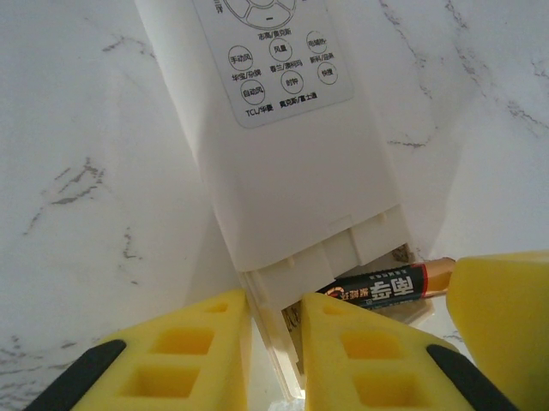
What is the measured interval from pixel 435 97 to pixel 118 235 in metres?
0.121

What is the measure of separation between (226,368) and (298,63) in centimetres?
7.1

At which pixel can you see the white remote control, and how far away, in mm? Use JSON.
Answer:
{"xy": [292, 188], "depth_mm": 84}

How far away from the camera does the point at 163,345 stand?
68mm

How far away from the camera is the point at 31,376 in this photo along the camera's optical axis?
0.075 m

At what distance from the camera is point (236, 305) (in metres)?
0.080

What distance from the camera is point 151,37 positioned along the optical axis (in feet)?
0.272

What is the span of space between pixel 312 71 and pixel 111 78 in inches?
2.04

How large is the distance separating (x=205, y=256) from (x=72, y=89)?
5.4 cm

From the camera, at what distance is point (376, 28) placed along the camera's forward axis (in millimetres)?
120

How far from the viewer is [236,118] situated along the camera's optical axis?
0.258 feet

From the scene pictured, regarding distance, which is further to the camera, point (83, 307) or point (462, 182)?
point (462, 182)

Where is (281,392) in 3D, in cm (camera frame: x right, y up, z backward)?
(0.2, -5.5, -9.7)

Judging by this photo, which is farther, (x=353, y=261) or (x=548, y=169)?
(x=548, y=169)

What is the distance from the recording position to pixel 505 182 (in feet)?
0.463

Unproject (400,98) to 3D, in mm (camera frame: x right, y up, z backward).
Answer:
(46, 38, -122)

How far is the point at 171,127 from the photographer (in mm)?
90

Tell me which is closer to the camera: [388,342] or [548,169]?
[388,342]
